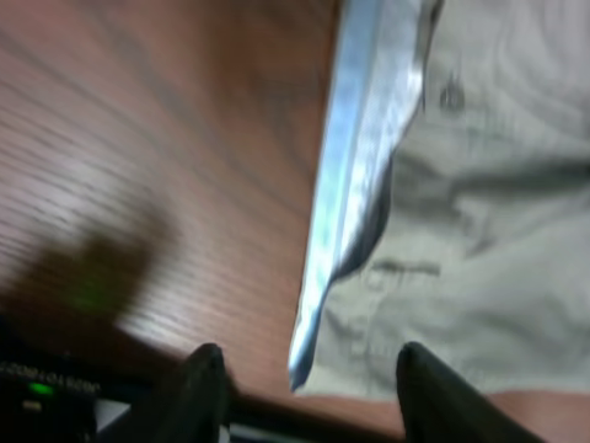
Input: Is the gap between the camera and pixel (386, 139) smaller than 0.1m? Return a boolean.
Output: false
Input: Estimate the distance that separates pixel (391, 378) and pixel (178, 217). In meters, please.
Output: approximately 0.19m
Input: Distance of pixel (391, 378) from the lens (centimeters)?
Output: approximately 28cm
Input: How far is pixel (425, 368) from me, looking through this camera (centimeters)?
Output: approximately 8cm
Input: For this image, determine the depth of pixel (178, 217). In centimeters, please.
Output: approximately 21cm
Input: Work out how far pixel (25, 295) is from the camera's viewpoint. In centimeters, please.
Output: approximately 20cm
